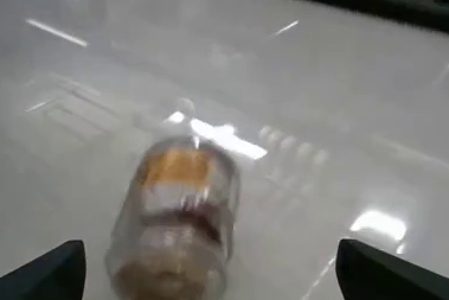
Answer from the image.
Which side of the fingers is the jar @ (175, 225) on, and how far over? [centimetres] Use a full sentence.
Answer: With respect to the gripper tips, the lateral displacement of the jar @ (175, 225) is 1.3cm left.
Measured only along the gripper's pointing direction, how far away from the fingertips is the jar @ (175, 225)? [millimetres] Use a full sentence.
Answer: Depth-wise, along the approach, the jar @ (175, 225) lies in front of the fingers by 8mm.
